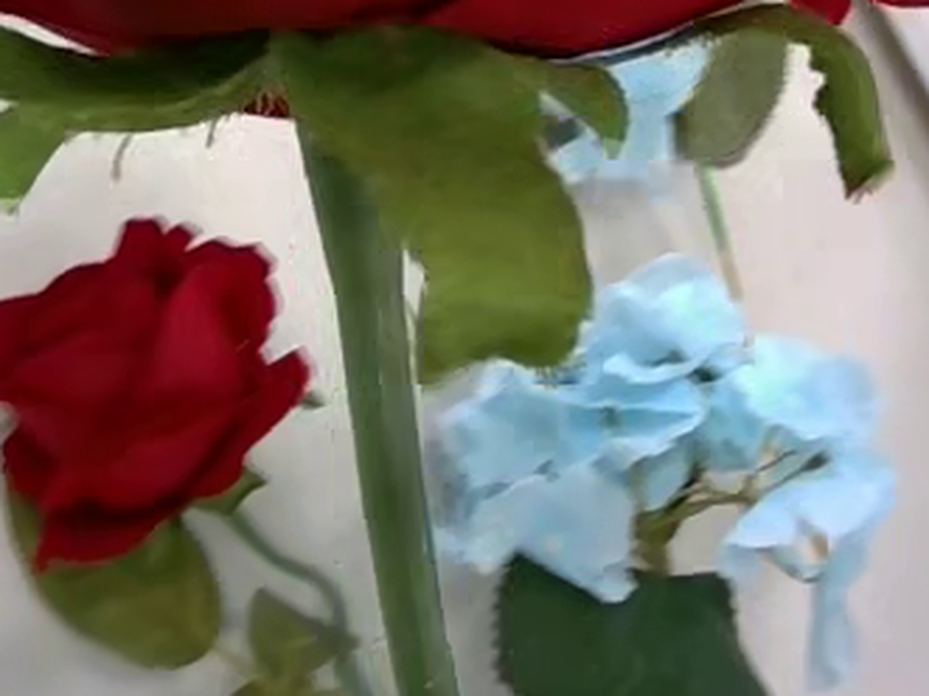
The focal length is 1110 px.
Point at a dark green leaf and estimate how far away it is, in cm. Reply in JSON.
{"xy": [663, 669], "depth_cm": 30.5}
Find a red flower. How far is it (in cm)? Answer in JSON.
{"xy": [158, 377], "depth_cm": 26.4}
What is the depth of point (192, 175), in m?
0.368
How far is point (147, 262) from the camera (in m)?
0.289
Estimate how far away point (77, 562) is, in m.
0.274
